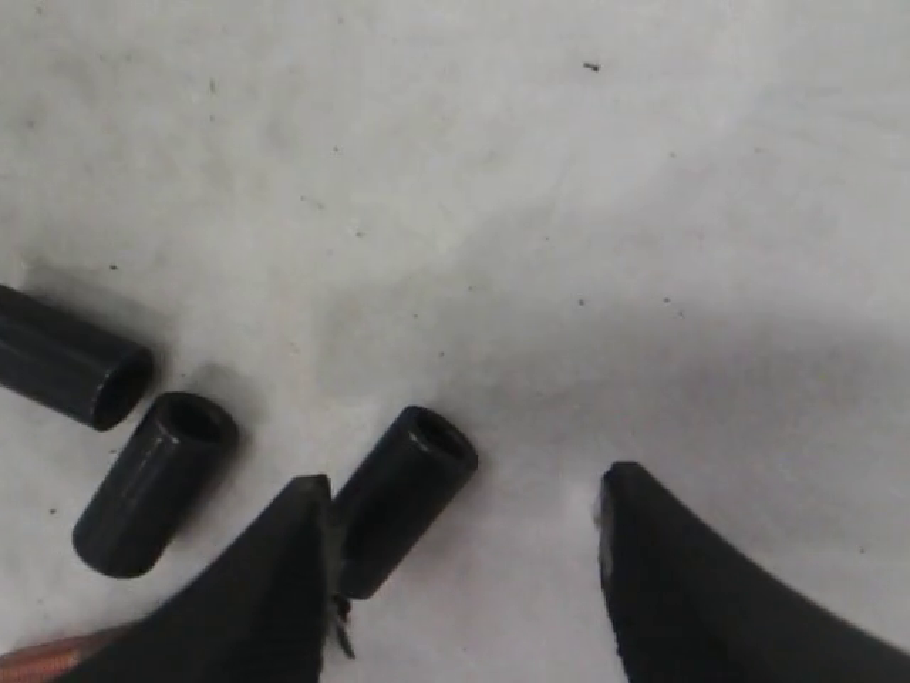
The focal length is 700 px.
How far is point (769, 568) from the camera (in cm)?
13.6
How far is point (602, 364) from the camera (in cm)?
13.3
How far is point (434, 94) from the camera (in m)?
0.129
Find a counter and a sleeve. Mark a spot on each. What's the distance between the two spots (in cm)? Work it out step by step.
Counter: pixel (569, 185), depth ≈ 12.9 cm
Sleeve: pixel (405, 491), depth ≈ 12.9 cm
Offset across the image ≈ 6.4 cm
Depth offset = 12.9 − 12.9 = 0.0 cm
Total distance = √(offset across the image² + depth offset²) = √(6.4² + 0.0²) = 6.4 cm
